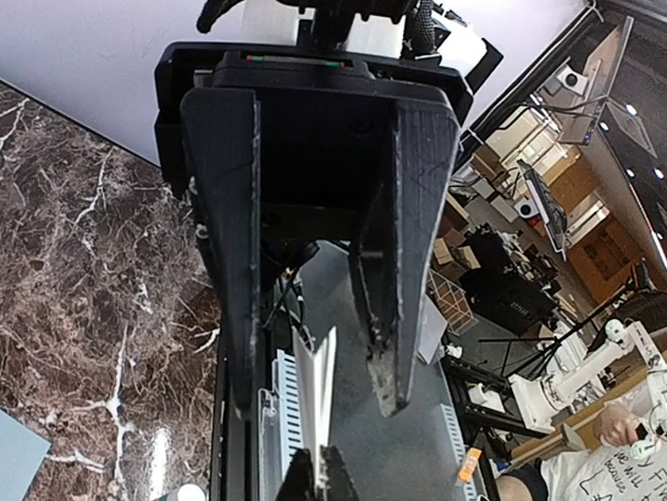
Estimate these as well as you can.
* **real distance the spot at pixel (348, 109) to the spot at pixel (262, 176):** 1.6 inches
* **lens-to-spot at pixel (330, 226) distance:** 6.1 inches
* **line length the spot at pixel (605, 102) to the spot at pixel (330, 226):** 23.0 inches
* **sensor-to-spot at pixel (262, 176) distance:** 5.5 inches
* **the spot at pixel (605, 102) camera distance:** 20.2 inches
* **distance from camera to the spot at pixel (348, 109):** 4.6 inches
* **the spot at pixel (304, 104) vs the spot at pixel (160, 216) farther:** the spot at pixel (160, 216)
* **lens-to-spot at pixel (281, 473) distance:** 16.8 inches
